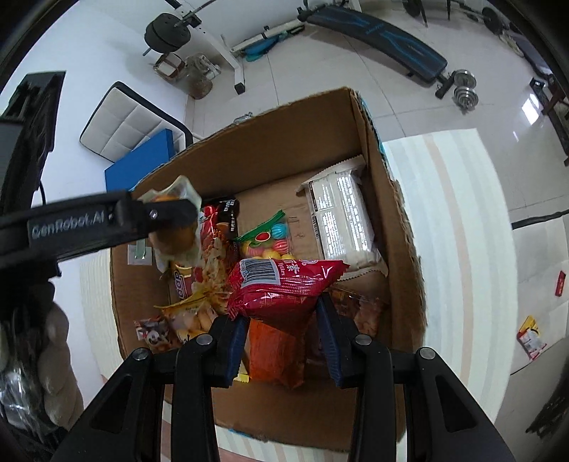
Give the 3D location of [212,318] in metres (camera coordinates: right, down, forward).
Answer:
(-0.074, 0.082, 0.211)

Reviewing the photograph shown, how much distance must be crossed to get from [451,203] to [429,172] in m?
0.039

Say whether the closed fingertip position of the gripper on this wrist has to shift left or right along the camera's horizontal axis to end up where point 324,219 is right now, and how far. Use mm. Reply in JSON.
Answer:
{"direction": "right", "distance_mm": 34}

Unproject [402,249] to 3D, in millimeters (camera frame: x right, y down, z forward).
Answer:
(67, 5, 113)

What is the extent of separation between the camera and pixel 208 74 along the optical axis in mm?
1313

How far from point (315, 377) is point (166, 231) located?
201 mm

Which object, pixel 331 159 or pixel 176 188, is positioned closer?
pixel 176 188

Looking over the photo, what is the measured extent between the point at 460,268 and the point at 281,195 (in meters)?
0.209

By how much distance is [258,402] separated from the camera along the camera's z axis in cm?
16.8

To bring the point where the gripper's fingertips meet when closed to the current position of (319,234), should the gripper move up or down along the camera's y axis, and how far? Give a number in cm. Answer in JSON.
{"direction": "up", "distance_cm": 4.1}

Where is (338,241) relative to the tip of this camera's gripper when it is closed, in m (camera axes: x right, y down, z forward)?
(0.044, -0.036, 0.050)

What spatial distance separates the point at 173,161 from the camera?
17.5 cm

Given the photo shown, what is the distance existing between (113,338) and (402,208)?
70.0cm

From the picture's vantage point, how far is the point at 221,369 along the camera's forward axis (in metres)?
0.062

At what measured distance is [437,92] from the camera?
709 millimetres

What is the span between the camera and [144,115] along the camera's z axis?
622mm

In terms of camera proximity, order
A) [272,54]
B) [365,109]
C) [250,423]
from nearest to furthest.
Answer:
[365,109] → [250,423] → [272,54]

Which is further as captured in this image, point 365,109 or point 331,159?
point 331,159

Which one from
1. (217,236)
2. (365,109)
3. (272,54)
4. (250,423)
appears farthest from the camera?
(272,54)

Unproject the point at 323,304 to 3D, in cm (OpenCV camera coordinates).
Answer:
(1.8, 3.0, 9.9)

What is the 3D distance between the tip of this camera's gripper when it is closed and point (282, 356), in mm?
91

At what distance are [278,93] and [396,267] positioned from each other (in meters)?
1.309

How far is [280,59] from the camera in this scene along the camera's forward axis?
1123mm

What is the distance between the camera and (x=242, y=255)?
241 mm

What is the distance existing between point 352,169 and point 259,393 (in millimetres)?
240

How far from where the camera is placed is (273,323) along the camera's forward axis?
103 mm
